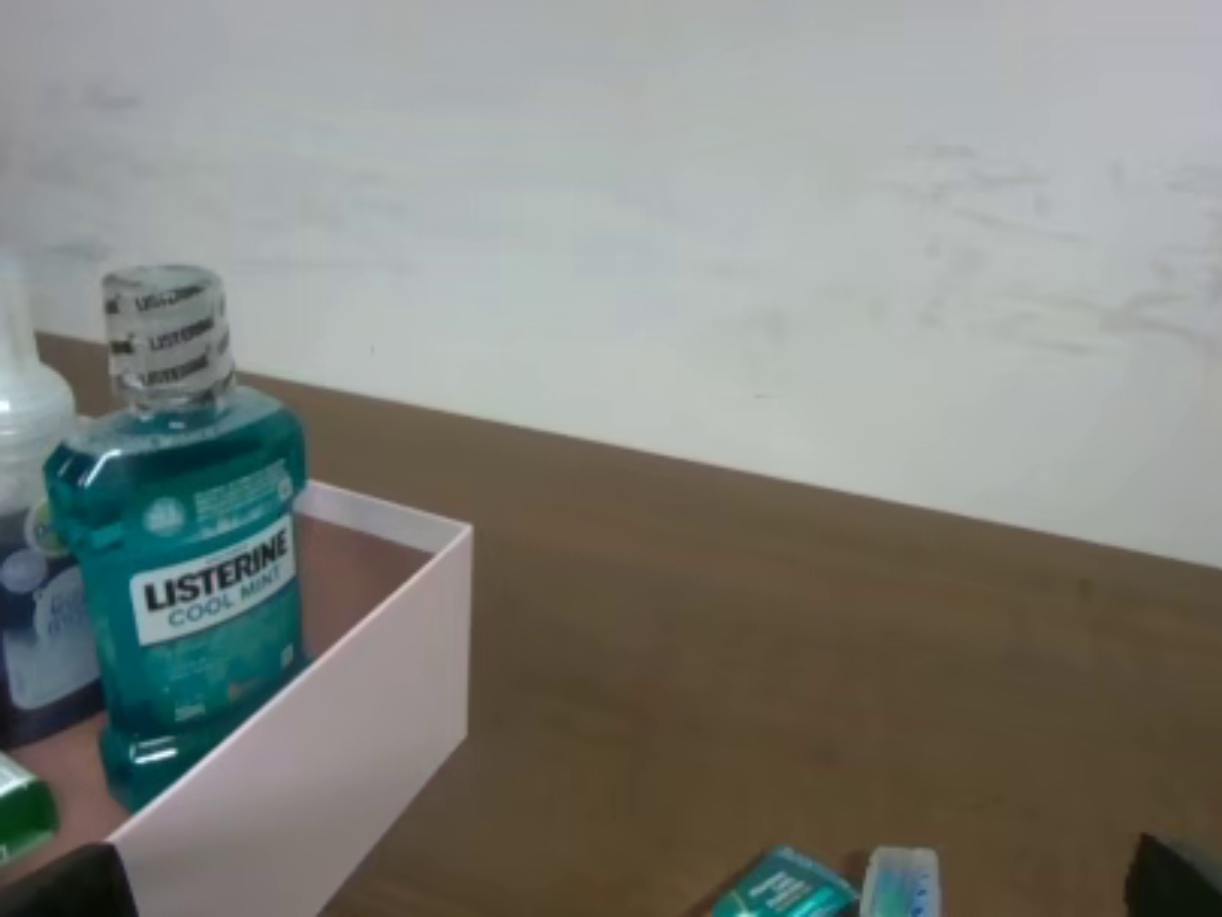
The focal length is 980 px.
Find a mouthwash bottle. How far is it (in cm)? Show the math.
Pixel: (176, 478)
Edge pixels: (73, 550), (291, 506)
Size in pixels = √((291 − 73)² + (550 − 506)²) = 222 px
Physical size ≈ 6.3 cm
Depth = focal length × physical size ÷ size in pixels = 980 × 6.3 ÷ 222 = 27.8 cm
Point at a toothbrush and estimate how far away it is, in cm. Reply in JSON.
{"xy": [900, 879], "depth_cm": 31.8}
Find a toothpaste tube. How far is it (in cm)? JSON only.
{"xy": [792, 891], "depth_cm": 31.1}
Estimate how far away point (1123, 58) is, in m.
0.485
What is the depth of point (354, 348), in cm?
68.2
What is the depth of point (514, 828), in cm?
34.1
